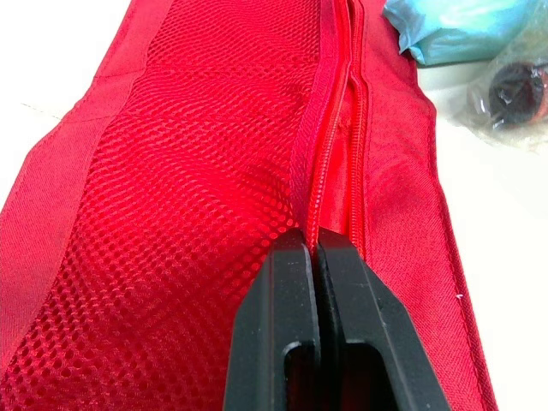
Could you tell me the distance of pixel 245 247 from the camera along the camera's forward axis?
0.350ft

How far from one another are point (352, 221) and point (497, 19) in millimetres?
135

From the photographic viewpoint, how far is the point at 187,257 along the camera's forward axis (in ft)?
0.348

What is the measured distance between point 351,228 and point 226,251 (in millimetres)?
43

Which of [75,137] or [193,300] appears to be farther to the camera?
[75,137]

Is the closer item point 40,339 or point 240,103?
point 40,339

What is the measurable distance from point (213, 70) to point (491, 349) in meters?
0.155

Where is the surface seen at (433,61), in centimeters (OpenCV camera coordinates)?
(8.3, -7.5, 17.4)

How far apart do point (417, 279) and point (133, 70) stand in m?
0.159

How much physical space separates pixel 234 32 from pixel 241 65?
28 mm

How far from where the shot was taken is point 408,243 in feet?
0.387

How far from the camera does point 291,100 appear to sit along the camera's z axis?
142mm

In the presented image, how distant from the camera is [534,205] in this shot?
0.131 meters

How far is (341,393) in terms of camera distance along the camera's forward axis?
0.194 feet

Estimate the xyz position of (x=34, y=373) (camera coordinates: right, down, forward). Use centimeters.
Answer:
(-6.8, 4.8, 9.4)

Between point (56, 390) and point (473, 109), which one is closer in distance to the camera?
point (56, 390)

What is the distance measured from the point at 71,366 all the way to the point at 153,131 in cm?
8.8

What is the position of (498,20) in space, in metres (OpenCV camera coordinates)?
(0.109, -0.090, 0.163)

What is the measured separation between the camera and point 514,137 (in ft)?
0.485

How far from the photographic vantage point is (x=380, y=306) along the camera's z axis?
62 mm

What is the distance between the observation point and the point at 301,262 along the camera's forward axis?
2.76 inches
